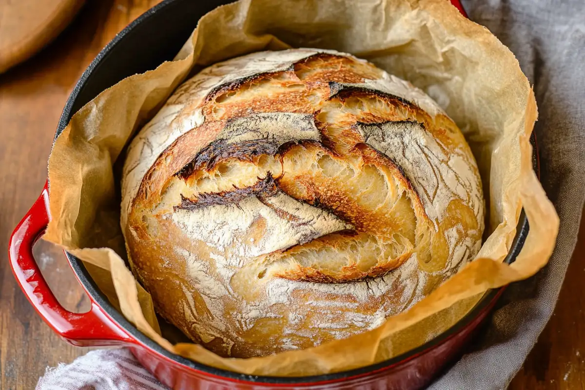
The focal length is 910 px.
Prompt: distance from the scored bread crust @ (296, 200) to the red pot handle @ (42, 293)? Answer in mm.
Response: Somewhere around 152 mm.

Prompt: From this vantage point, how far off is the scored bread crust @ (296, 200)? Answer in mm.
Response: 519 mm, roughly.

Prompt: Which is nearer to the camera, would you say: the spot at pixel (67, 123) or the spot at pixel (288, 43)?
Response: The spot at pixel (67, 123) is in front.

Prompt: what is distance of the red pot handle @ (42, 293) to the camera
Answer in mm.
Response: Maybe 512 mm.

